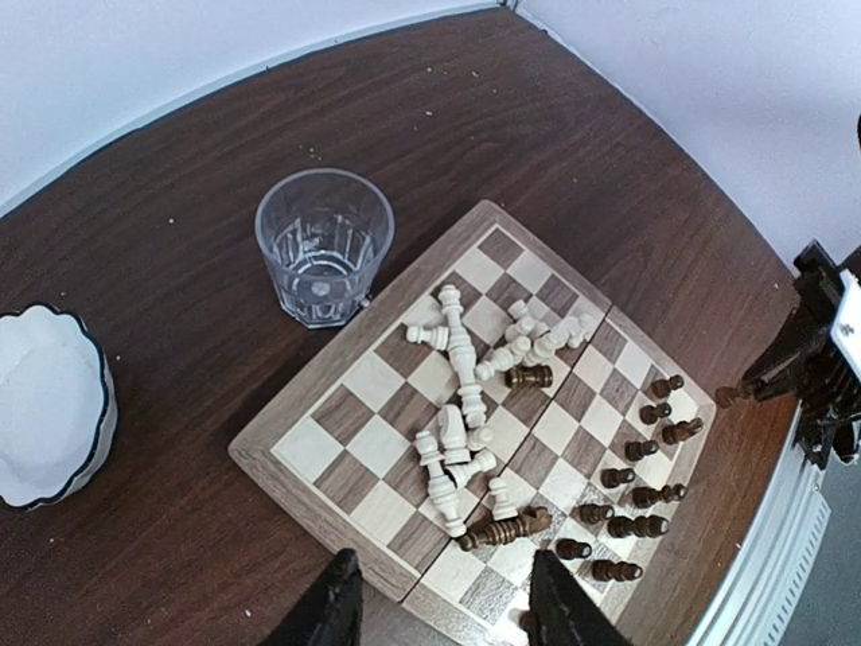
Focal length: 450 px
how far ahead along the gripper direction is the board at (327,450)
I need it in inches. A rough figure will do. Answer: 6 inches in the pointing direction.
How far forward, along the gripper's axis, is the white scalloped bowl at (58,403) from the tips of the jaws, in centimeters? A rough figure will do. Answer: Around 13 centimeters forward.
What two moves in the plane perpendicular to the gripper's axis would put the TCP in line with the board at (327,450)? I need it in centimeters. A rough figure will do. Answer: Go 7 centimeters left and 9 centimeters down.
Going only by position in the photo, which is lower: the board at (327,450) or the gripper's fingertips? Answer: In the photo, the gripper's fingertips appear lower than the board at (327,450).
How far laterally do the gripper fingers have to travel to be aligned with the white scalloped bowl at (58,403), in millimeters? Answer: Just about 276 millimeters left.
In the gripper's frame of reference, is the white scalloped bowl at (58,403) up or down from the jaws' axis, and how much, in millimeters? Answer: Go 56 millimeters down.
